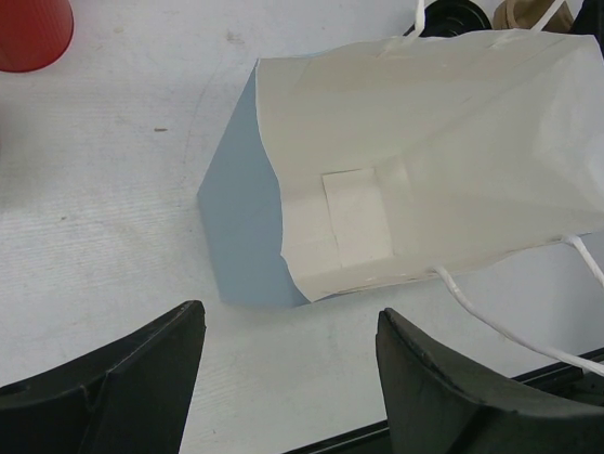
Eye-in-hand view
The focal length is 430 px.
Current distance from fingertips to the red cup at pixel (5, 35)? (in centimeters)
Answer: 34.7 cm.
